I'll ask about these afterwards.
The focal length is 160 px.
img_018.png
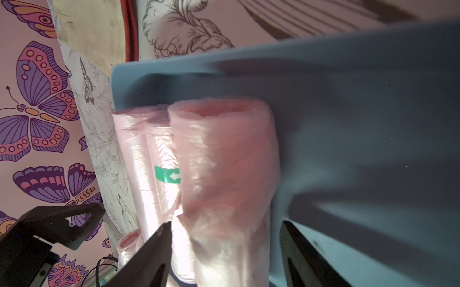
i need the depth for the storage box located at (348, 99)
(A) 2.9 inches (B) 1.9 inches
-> A
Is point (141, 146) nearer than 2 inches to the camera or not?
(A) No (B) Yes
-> A
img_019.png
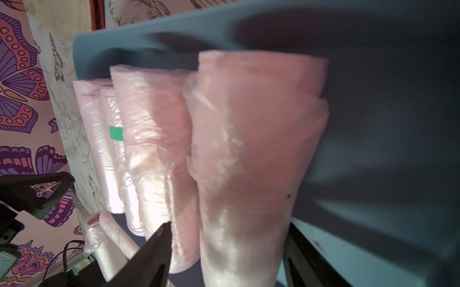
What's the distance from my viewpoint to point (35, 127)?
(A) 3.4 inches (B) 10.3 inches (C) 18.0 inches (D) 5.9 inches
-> C
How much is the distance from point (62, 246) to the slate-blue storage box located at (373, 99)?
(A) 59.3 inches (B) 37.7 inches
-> B
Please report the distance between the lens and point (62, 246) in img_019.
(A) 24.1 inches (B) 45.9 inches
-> A
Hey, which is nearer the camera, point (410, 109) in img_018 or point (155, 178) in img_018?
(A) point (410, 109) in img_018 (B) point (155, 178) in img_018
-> A
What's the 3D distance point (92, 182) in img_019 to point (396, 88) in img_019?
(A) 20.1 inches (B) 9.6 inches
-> A
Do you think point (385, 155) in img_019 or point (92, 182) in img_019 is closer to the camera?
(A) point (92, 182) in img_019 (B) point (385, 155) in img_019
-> B
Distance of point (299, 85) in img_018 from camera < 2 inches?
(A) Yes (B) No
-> B
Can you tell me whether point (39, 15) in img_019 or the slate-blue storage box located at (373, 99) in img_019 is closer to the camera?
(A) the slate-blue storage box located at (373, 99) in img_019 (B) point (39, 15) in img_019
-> A
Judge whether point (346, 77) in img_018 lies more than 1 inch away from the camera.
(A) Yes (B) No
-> A
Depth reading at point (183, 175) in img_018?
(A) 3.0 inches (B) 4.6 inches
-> A
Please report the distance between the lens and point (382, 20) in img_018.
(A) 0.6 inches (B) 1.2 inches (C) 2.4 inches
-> C
